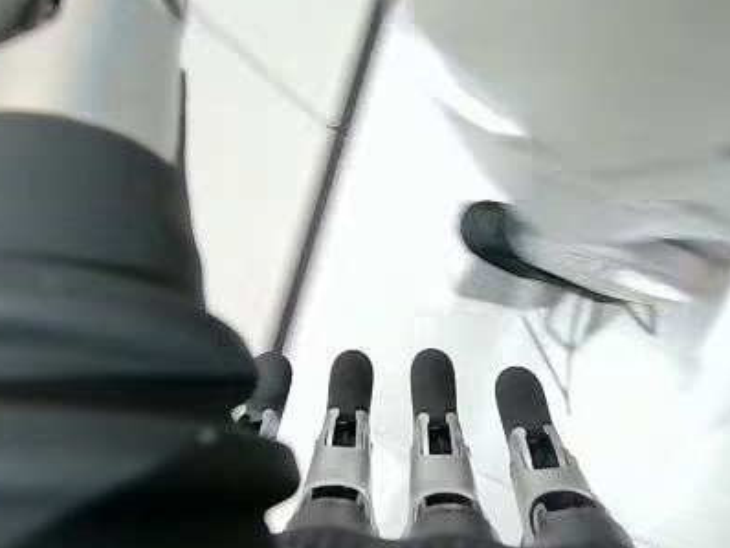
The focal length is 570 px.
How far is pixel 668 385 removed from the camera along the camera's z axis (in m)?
0.59

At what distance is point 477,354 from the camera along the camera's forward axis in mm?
638

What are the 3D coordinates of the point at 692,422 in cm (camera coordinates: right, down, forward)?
(32.6, 14.7, 58.1)

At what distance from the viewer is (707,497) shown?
1.878 ft

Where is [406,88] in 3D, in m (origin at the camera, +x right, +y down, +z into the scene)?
(0.050, -0.222, 0.679)

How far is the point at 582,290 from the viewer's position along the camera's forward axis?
2.018 feet

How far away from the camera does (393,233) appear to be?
2.203 feet

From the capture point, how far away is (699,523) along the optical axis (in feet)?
1.88

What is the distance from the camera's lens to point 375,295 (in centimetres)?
67.1

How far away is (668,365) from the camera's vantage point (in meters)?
0.59

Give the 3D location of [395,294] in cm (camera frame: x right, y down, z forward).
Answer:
(3.6, 2.3, 66.6)

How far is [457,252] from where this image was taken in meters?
0.65
